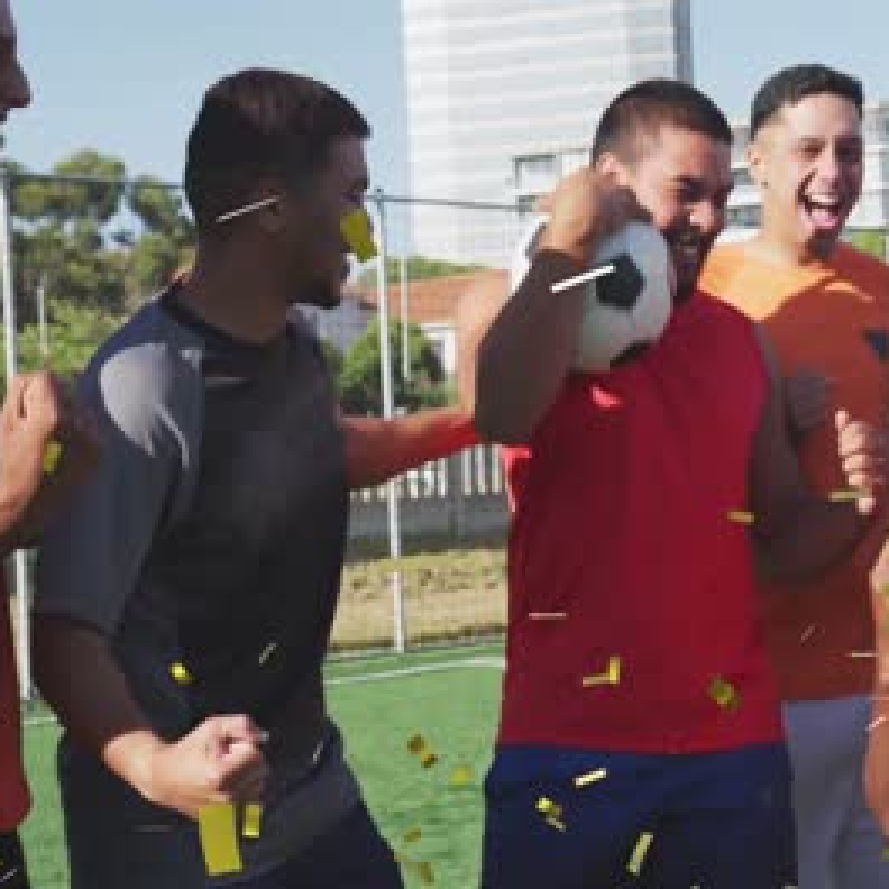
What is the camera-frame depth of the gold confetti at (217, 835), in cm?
352.9
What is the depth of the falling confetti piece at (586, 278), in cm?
450.4
